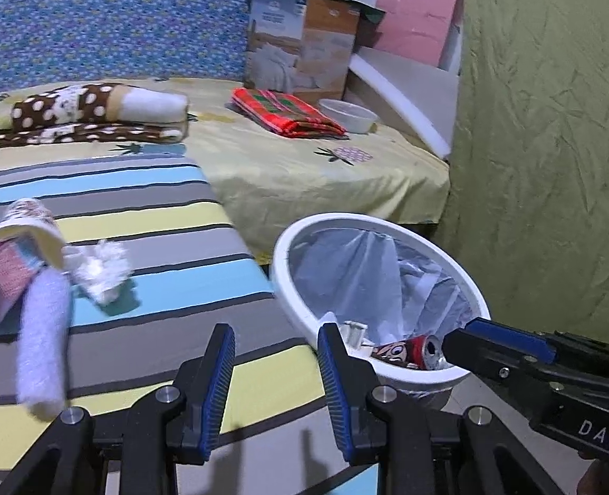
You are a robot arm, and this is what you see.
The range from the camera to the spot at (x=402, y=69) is 1.120 metres.
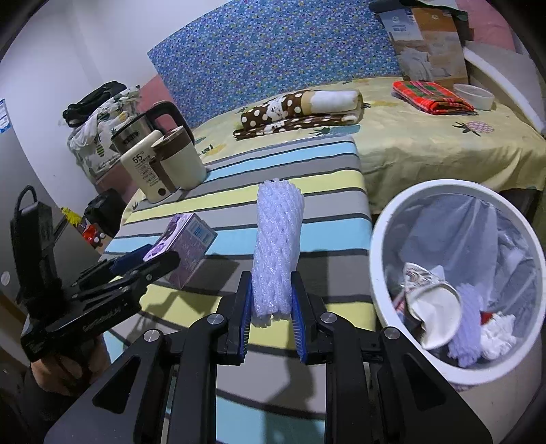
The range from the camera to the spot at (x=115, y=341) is 0.209 metres.
